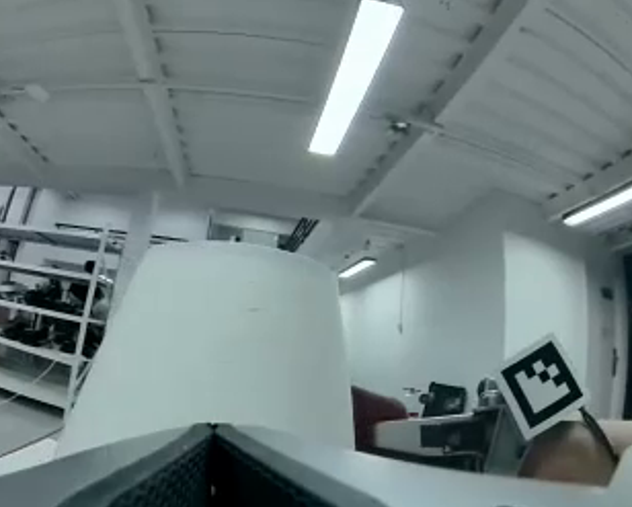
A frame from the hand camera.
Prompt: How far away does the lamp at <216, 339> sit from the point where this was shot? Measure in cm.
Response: approximately 13.6 cm

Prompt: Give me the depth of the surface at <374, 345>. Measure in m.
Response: approximately 4.845 m

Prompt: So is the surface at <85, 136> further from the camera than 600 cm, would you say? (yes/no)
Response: no

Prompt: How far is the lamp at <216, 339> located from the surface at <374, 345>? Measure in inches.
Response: approximately 196.8 in

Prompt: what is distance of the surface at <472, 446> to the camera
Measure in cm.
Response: approximately 23.7 cm

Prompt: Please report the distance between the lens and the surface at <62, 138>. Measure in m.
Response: approximately 2.446 m

